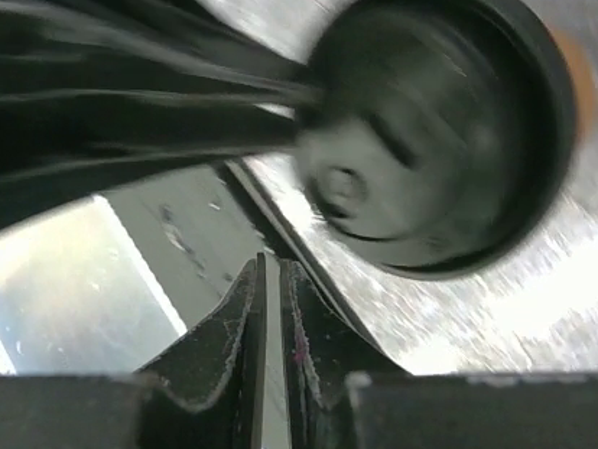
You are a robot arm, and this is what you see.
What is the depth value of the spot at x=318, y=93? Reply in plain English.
Judging by eye, the spot at x=318, y=93 is 16.1cm from the camera.
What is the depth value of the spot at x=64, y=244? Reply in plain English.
Judging by eye, the spot at x=64, y=244 is 50.5cm from the camera.
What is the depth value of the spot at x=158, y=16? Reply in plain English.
Judging by eye, the spot at x=158, y=16 is 13.1cm from the camera.
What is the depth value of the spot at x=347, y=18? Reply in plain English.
Judging by eye, the spot at x=347, y=18 is 15.6cm from the camera.
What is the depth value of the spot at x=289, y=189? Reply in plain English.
Judging by eye, the spot at x=289, y=189 is 32.0cm from the camera.
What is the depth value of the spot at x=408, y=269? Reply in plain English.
Judging by eye, the spot at x=408, y=269 is 17.5cm from the camera.
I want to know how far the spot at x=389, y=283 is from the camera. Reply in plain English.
From where the picture was taken, the spot at x=389, y=283 is about 29.5cm away.
